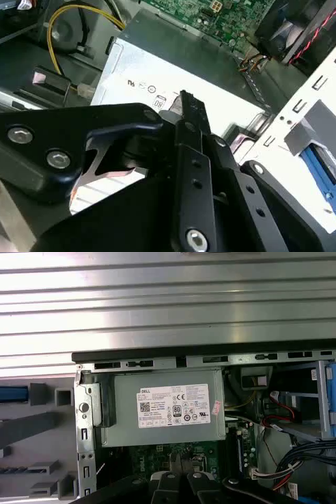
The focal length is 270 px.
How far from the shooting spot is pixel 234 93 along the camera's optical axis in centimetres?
22.1

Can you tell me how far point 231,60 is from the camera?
1.044ft

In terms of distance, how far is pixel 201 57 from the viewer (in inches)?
10.65

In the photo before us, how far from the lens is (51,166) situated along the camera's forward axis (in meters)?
0.073

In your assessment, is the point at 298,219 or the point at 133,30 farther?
the point at 133,30

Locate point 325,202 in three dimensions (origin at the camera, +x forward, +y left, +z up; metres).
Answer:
(0.496, -0.292, -0.142)

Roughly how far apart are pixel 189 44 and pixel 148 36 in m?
0.069

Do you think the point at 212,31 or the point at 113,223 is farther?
the point at 212,31

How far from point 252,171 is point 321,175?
272mm

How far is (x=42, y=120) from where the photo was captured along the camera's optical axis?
87 mm

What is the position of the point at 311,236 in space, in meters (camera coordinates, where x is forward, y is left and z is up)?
(0.090, -0.048, -0.037)

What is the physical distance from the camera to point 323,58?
19.1 cm

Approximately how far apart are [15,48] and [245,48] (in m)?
0.274

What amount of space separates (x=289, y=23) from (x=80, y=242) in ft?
0.808

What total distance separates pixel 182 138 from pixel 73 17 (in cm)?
29.1

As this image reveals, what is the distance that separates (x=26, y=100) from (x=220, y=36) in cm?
23.0

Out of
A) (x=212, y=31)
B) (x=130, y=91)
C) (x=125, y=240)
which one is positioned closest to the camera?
(x=125, y=240)

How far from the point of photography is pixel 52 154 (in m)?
0.076

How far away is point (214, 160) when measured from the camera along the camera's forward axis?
0.371 feet

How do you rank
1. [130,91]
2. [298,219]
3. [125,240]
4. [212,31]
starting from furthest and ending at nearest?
[212,31]
[130,91]
[298,219]
[125,240]

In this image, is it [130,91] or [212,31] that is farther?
[212,31]

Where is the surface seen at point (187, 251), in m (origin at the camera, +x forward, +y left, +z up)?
(0.060, -0.004, -0.028)

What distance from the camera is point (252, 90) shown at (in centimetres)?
25.2
